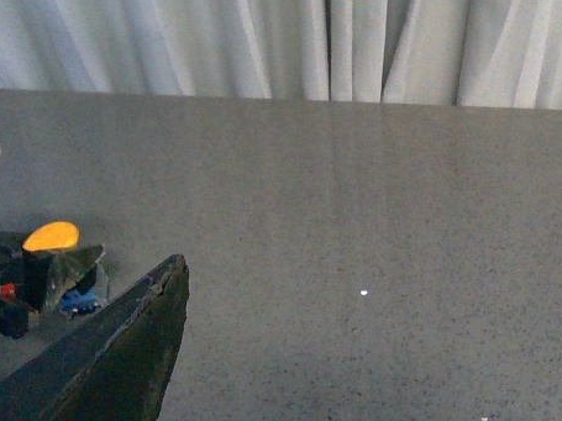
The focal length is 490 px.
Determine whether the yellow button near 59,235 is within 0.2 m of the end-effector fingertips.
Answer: no
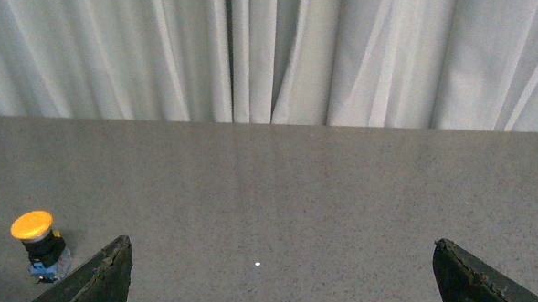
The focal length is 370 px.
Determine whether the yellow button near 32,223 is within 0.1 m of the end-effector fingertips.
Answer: no
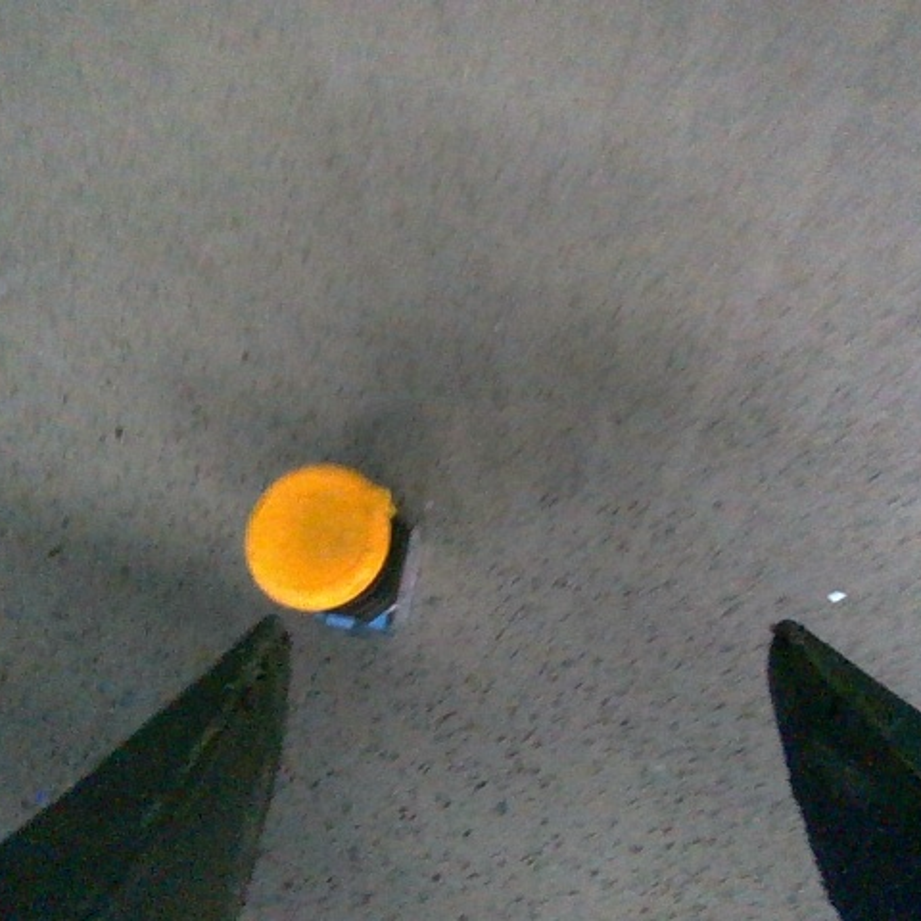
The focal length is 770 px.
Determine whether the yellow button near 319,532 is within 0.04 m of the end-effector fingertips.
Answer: no
